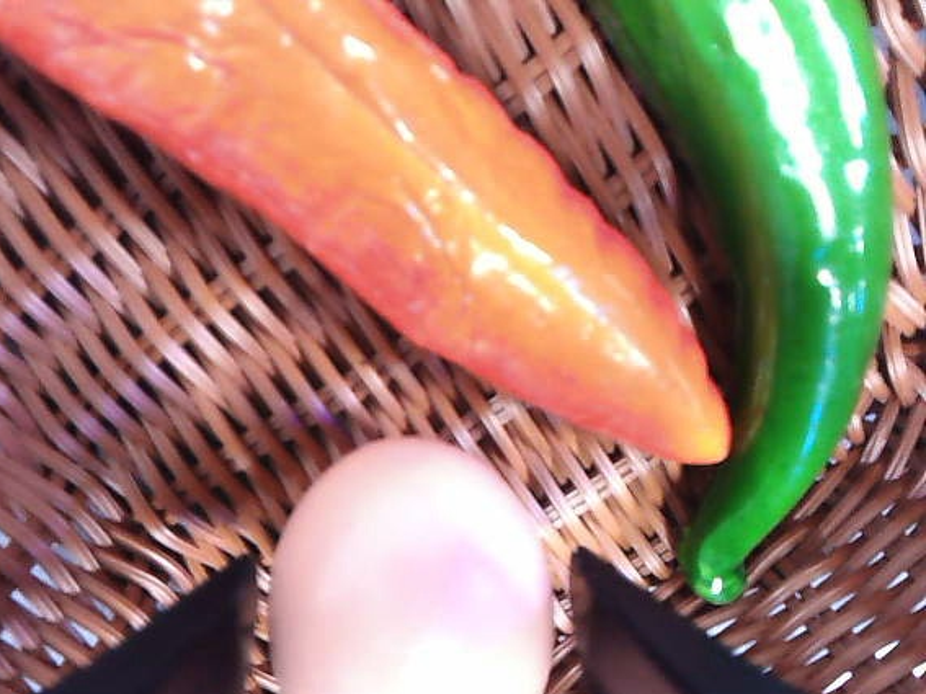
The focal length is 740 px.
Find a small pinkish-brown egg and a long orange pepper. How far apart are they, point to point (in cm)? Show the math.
Small pinkish-brown egg: at (412, 608), depth ≈ 10.0 cm
Long orange pepper: at (387, 213), depth ≈ 9.0 cm
Difference in the image plane ≈ 5.1 cm
Depth difference = 10.0 − 9.0 = 1.0 cm
Total distance = √(difference in the image plane² + depth difference²) = √(5.1² + 1.0²) = 5.2 cm
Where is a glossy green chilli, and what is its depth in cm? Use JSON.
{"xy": [796, 245], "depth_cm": 10.0}
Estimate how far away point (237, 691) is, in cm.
10.9
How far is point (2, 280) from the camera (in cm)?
11.7
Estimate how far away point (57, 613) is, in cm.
13.2
